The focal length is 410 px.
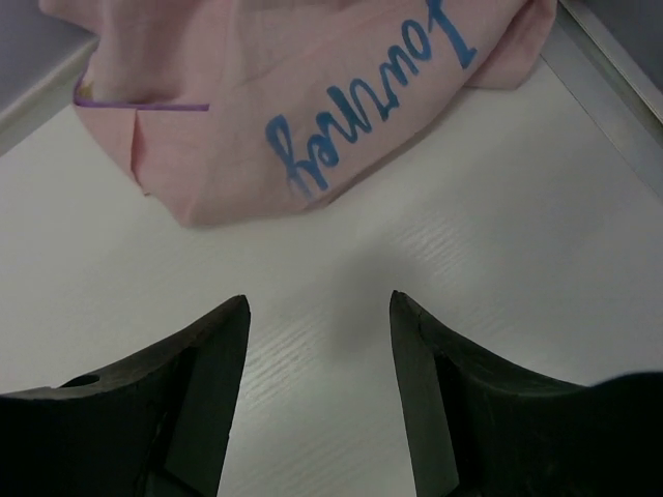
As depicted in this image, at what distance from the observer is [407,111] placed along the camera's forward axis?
0.221m

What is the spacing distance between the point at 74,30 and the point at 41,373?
0.223 m

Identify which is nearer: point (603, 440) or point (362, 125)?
point (603, 440)

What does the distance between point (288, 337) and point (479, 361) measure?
16.8 cm

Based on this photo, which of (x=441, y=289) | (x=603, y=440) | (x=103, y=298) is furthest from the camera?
(x=103, y=298)

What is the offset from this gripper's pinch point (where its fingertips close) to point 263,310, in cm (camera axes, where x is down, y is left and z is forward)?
(1.6, 3.7, 9.6)

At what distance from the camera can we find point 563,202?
0.746ft

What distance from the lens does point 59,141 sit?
276 mm

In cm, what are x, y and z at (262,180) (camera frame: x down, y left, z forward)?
(-3.9, 3.9, 22.5)

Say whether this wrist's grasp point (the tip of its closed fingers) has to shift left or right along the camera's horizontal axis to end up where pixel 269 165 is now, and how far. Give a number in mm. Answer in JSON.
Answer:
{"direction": "left", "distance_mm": 29}

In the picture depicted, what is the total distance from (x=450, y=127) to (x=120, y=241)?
0.217 m

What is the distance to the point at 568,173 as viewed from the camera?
0.750ft

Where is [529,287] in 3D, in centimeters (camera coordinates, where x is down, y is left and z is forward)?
(2.0, -10.9, 22.6)

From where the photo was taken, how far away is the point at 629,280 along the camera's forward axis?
21.9 centimetres

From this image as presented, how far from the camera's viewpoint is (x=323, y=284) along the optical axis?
0.793ft

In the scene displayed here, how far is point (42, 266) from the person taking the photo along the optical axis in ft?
0.872

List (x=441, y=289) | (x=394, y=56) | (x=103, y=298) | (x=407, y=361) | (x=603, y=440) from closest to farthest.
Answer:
(x=603, y=440) → (x=407, y=361) → (x=394, y=56) → (x=441, y=289) → (x=103, y=298)

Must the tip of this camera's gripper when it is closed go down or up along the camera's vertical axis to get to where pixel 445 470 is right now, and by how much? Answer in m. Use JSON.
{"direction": "down", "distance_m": 0.023}

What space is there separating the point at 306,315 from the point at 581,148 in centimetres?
18.4

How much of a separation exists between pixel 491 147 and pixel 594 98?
66 millimetres

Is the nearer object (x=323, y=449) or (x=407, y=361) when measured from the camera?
(x=407, y=361)

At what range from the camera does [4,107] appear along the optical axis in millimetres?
281

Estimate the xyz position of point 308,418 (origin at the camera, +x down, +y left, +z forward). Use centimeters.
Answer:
(9.6, 1.5, 23.5)

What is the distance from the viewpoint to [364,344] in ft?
0.771

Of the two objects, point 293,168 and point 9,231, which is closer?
point 293,168

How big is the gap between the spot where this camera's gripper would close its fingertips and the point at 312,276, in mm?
94

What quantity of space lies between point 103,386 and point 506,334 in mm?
207
